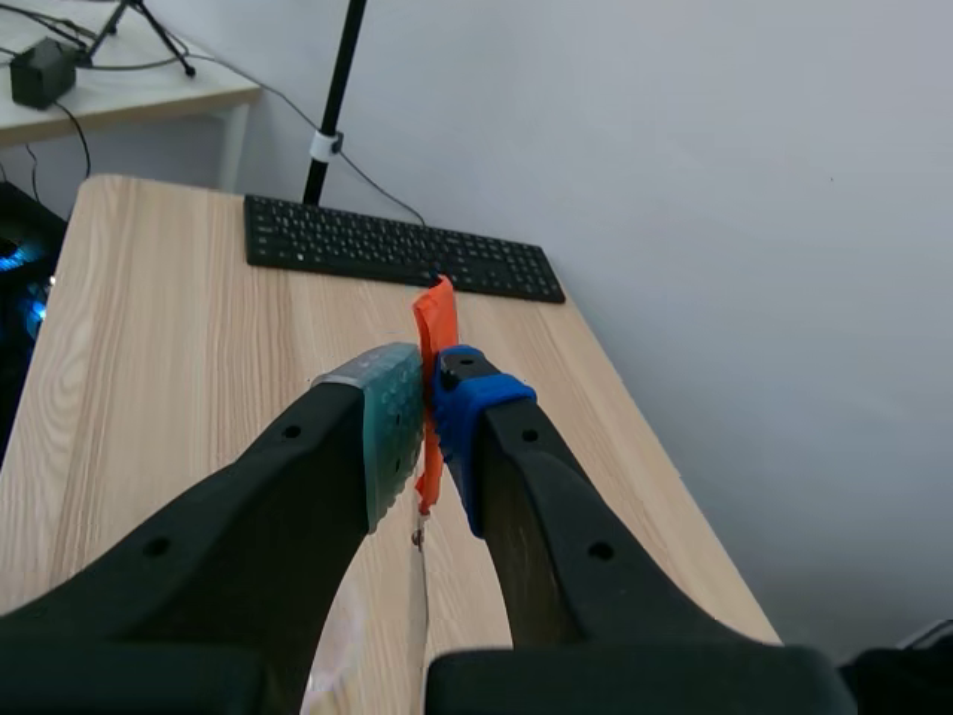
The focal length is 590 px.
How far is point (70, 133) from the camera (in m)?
0.671
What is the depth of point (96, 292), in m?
0.505
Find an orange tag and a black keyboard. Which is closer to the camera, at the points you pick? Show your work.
Orange tag: at (435, 312), depth ≈ 12.6 cm
Black keyboard: at (295, 237), depth ≈ 64.8 cm
Comparison: 12.6 < 64.8
Closer: orange tag
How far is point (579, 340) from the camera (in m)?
0.756
